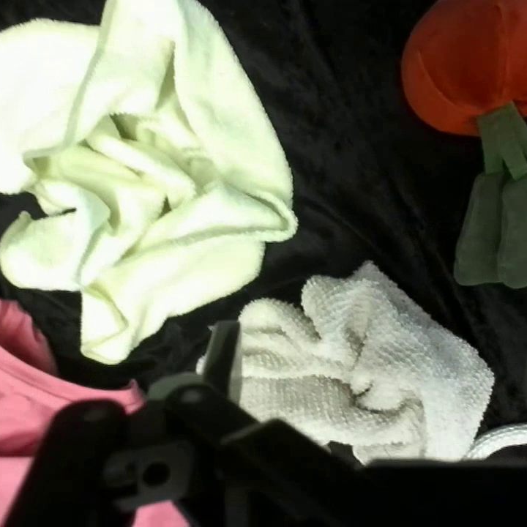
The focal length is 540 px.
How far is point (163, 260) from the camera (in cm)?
32.2
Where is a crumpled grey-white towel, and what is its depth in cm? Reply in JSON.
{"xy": [357, 366], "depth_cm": 31.0}
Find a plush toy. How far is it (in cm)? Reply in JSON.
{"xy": [492, 61], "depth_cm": 25.2}
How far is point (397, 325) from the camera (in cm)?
30.0
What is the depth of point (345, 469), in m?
0.09
